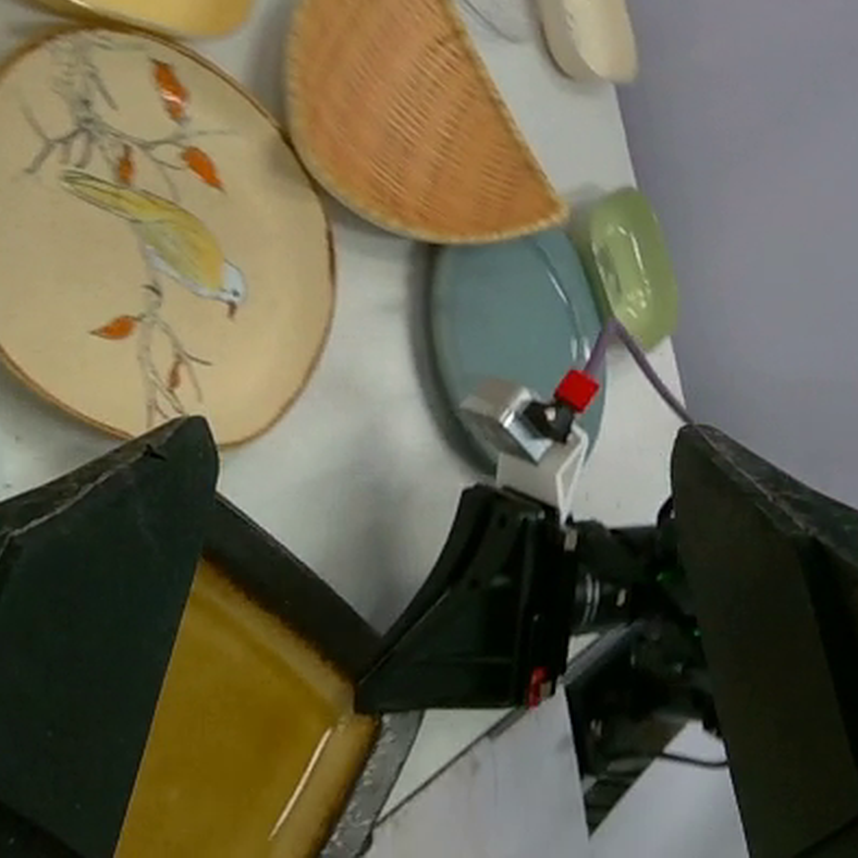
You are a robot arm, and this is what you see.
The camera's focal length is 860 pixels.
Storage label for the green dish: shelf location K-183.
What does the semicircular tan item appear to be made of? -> It appears to be made of a woven natural material, such as bamboo or wicker.
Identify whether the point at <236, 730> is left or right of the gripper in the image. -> Left.
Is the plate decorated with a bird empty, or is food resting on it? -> The plate decorated with a bird is empty.
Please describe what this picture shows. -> The picture shows a light-coloured table holding several plates and dishes and a woven semicircular item, with black gripper jaws in the foreground and another black robotic arm reaching in from the right.
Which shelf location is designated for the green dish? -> Shelf location K-183.
